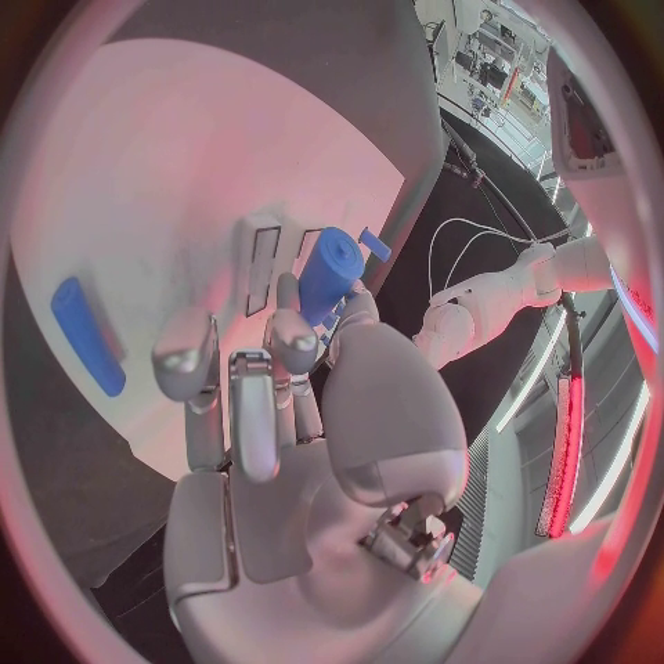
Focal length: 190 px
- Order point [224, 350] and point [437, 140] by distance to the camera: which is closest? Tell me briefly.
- Pretty sure it's point [224, 350].
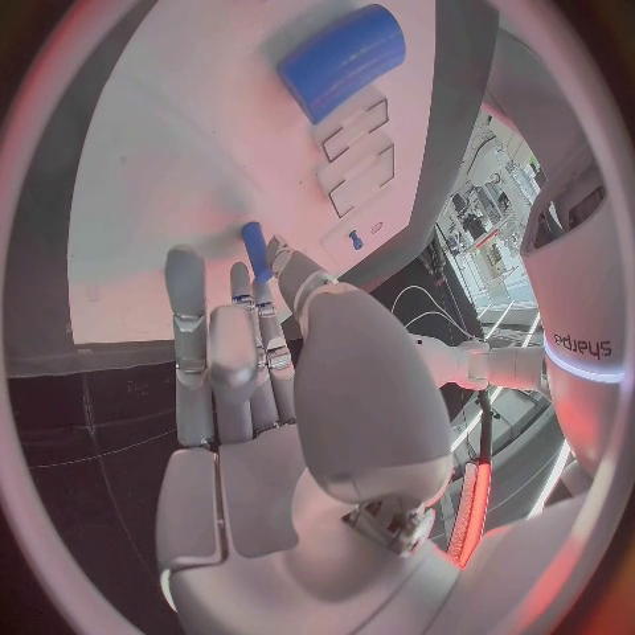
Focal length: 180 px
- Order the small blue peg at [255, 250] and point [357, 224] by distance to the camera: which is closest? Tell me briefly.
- Pretty sure it's the small blue peg at [255, 250].
